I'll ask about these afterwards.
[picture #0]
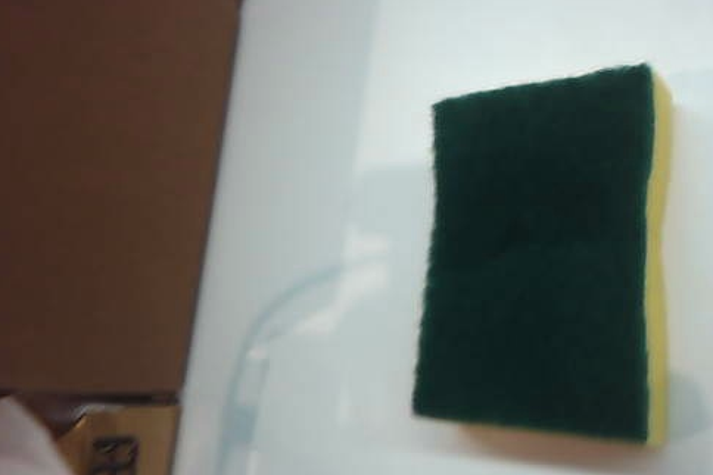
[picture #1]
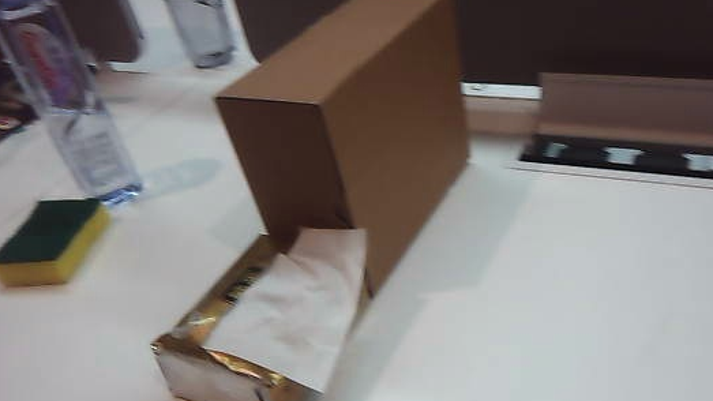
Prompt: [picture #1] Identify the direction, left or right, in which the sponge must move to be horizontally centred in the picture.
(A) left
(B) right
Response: (B)

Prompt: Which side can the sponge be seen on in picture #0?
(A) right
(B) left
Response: (A)

